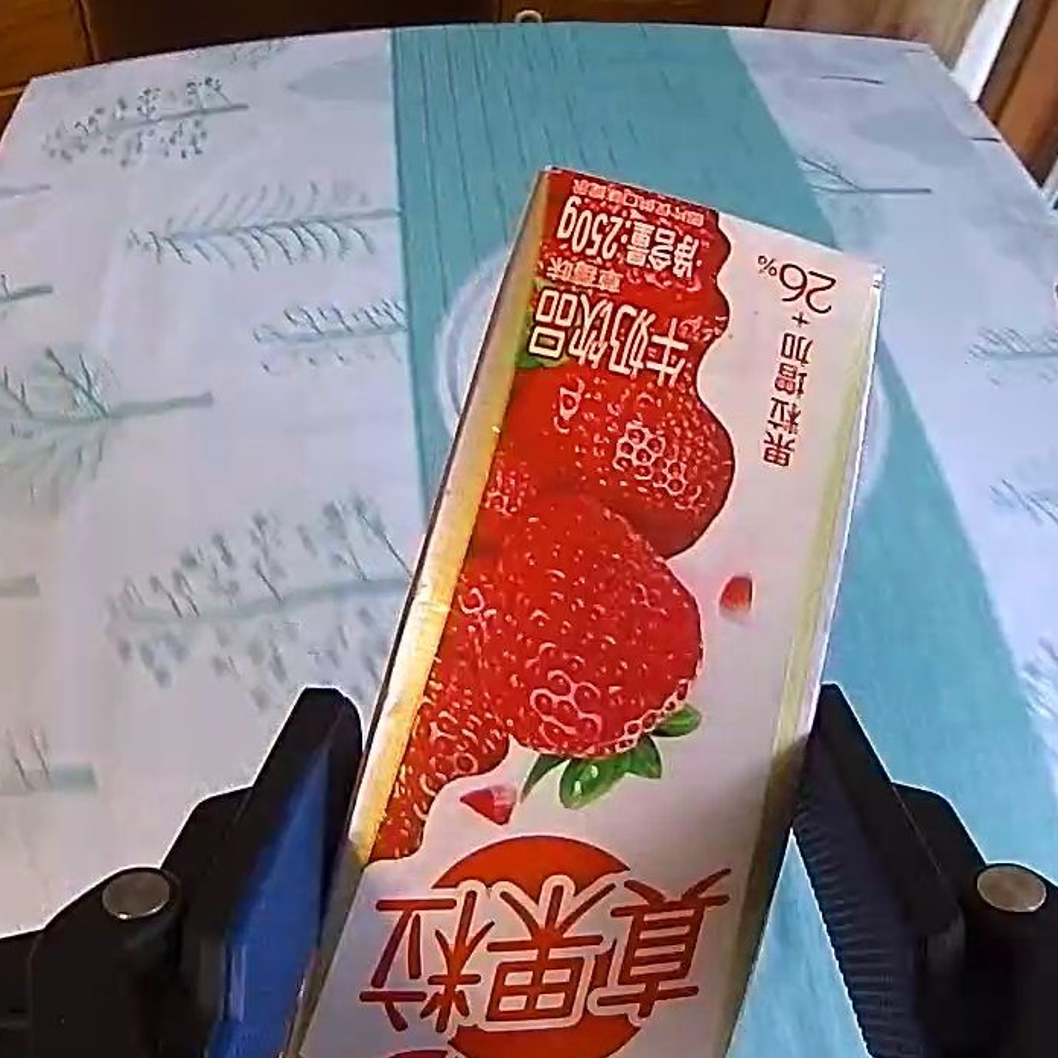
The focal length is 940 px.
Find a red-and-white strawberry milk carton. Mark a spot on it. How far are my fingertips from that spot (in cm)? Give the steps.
Where the fingertips would meet: pixel (559, 726), depth ≈ 13.1 cm
Red-and-white strawberry milk carton: pixel (606, 658), depth ≈ 11.1 cm
Ahead = object depth − fingertip depth = 11.1 − 13.1 = -2.0 cm
Right of the fingertips ≈ 0.6 cm
Down from the fingertips ≈ -1.4 cm
Distance = √(ahead² + right² + down²) = √((-2.0)² + 0.6² + (-1.4)²) = 2.5 cm
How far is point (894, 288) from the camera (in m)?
0.469
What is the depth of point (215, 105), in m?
0.514
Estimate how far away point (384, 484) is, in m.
0.377
